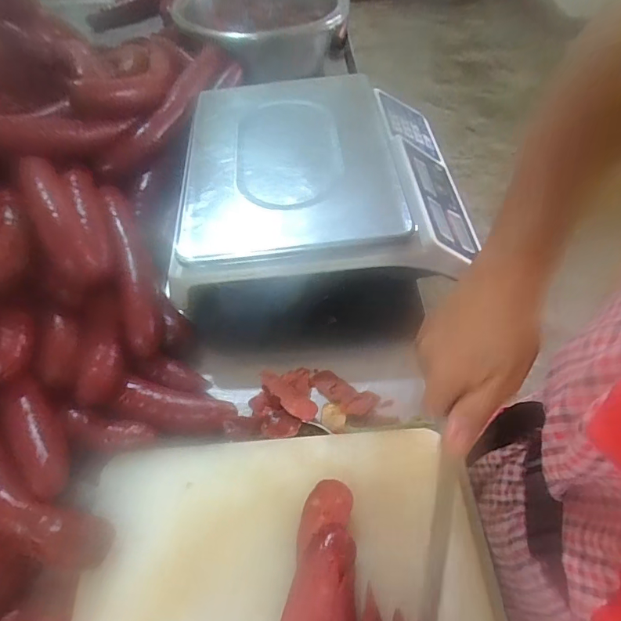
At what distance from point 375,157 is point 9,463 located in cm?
43.3

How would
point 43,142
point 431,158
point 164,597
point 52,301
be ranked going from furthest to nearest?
point 431,158
point 43,142
point 52,301
point 164,597

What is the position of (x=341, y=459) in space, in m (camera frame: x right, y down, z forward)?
(0.027, 0.127, 0.362)

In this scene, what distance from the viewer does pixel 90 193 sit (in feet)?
1.525

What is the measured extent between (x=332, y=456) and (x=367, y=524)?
0.197ft

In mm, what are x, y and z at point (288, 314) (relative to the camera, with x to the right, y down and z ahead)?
(-25, 6, 521)

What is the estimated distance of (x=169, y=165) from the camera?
0.561 metres

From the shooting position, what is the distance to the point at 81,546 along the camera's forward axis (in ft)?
1.005

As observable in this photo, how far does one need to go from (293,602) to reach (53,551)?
170mm

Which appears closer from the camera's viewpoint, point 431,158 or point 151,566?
point 151,566

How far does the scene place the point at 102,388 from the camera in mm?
381

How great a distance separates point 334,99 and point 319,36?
0.284 metres

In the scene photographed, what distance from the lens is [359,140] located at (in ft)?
1.640

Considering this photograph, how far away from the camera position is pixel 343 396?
1.373 ft

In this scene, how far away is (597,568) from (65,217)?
0.461m

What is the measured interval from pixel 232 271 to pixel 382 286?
17.6cm

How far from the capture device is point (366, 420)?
405 millimetres

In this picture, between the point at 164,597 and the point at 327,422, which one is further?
the point at 327,422

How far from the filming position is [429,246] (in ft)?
1.393

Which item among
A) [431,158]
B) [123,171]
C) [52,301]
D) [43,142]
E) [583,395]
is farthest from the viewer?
[431,158]

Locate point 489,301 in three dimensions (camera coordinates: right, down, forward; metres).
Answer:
(0.118, -0.005, 0.285)

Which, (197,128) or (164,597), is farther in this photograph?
(197,128)

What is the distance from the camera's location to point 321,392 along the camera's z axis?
16.79 inches
